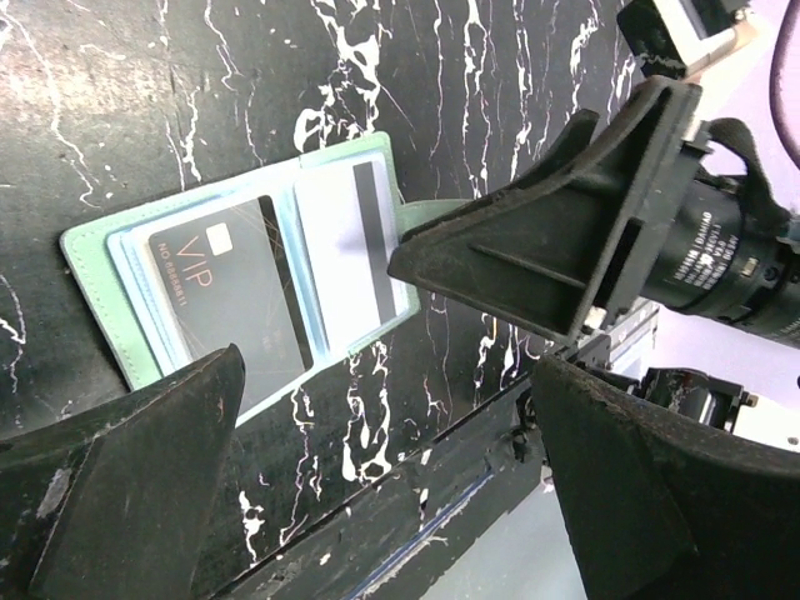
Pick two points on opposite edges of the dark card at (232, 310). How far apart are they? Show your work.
Actual size ≈ 5.2 cm
Endpoints: (180, 328), (294, 290)
Size in pixels = √((294 - 180)² + (328 - 290)²) = 120 px
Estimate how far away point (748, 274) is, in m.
0.203
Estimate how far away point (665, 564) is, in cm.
7.9
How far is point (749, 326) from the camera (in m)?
0.217
